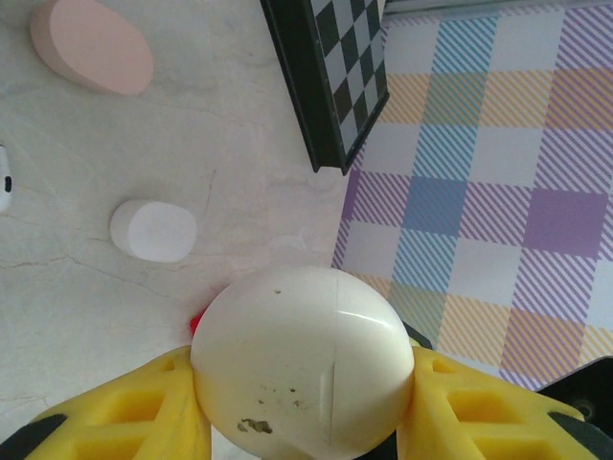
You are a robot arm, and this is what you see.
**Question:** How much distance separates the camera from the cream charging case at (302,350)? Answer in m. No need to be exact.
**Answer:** 0.07

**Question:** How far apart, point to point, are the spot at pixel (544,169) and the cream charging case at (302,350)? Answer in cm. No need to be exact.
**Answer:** 59

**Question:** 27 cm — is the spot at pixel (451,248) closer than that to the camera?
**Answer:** no

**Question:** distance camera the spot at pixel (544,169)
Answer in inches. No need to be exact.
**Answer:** 21

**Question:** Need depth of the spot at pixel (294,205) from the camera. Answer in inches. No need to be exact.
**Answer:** 18

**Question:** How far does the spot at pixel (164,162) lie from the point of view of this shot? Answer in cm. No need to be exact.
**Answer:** 28

